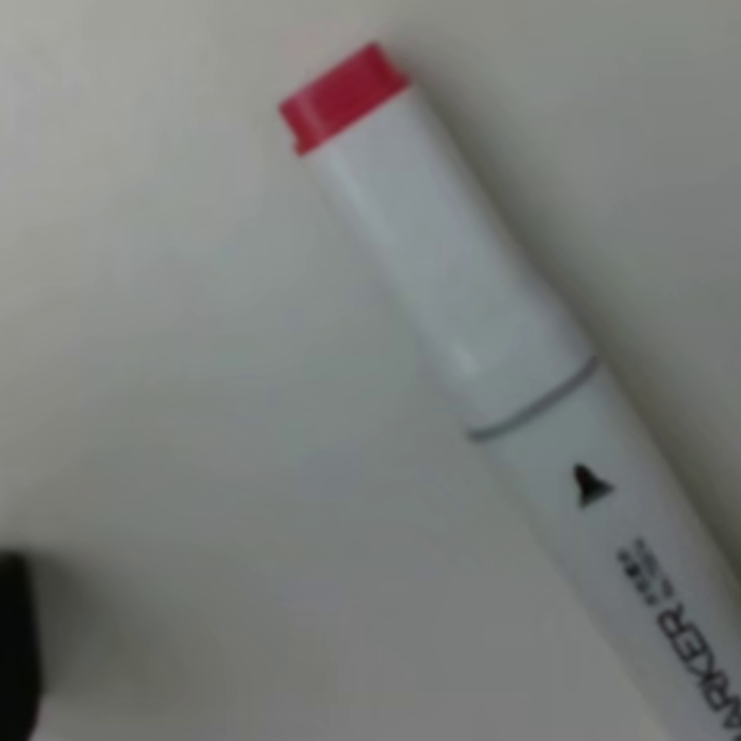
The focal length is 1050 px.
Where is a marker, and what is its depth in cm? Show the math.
Pixel: (505, 363)
Endpoints: (494, 460), (618, 382)
Size in the image = √((618 - 494)² + (460 - 382)²) = 146 px
Real size ≈ 1.5 cm
Distance from the camera = focal length · real size / size in the image = 1050 · 1.5 / 146 = 10.8 cm
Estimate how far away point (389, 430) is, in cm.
11.7
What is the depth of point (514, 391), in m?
0.102
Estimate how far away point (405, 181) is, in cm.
9.8
